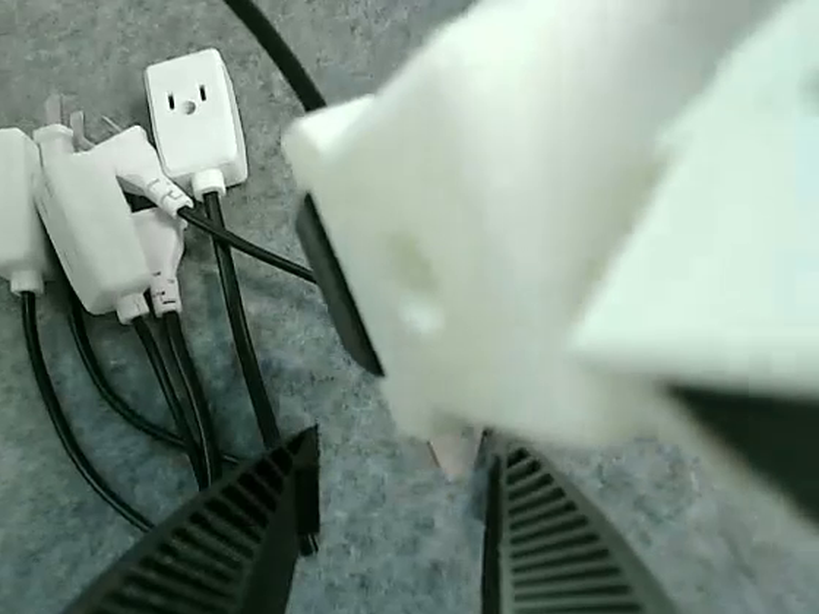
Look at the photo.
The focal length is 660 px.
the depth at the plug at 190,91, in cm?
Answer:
23.7 cm, roughly.
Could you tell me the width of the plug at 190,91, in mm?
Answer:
It measures about 31 mm.
